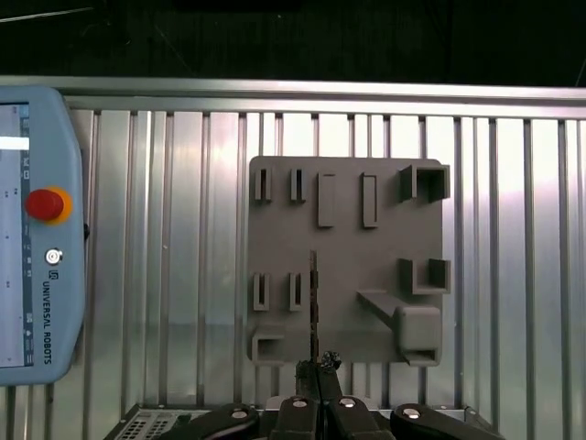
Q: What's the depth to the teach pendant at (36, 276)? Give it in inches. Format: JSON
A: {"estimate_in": 13.7}
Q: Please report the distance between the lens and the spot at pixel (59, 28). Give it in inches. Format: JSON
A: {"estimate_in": 46.5}
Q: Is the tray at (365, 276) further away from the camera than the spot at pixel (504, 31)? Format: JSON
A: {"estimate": false}
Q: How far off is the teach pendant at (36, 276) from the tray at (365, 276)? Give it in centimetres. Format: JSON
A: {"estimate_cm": 32.9}
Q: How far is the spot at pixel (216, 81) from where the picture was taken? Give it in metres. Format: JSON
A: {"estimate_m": 0.395}
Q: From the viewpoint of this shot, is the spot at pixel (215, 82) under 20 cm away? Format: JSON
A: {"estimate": false}
